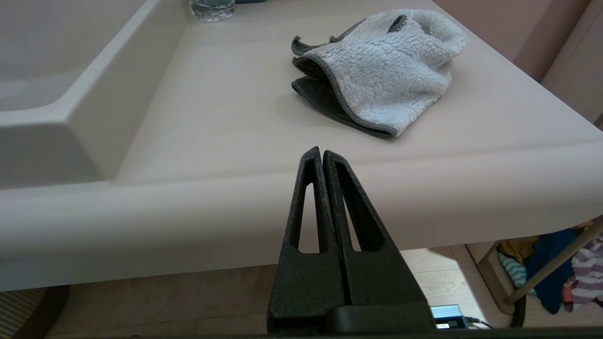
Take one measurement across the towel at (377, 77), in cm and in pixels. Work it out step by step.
True span ≈ 13.4 cm
Edges: (305, 98), (457, 55)
Span in the image = sqrt((457 - 305)^2 + (98 - 55)^2) = 158 px
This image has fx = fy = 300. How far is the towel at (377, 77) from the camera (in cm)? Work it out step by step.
Depth = focal length * true span / span in the image = 300 * 13.4 / 158 = 25.4 cm
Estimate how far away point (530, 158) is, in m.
0.215
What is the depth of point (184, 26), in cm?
41.9
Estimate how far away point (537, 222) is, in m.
0.229
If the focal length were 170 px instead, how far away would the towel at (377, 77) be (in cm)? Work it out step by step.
Depth = focal length * true span / span in the image = 170 * 13.4 / 158 = 14.4 cm
